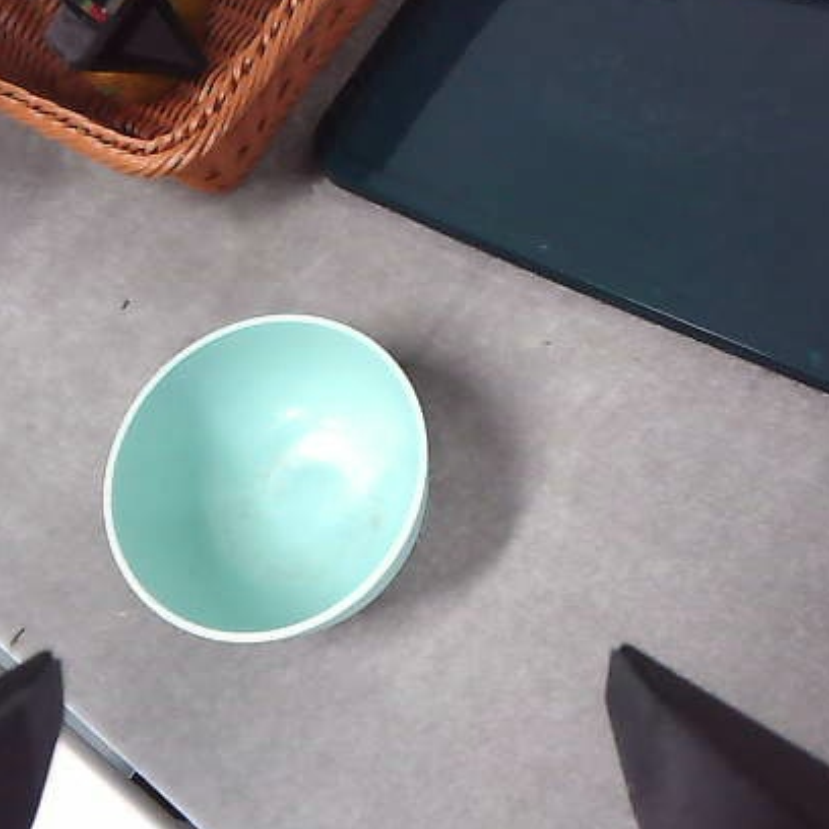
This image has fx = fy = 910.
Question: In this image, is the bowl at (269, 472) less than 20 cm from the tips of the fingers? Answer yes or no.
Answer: no

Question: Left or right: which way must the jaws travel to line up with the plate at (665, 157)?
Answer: right

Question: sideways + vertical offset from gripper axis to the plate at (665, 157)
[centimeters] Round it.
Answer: right: 13 cm, up: 5 cm

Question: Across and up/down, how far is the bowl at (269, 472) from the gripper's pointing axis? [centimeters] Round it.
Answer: left: 3 cm, down: 7 cm

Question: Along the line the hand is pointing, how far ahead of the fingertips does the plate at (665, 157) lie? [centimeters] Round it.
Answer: around 29 cm

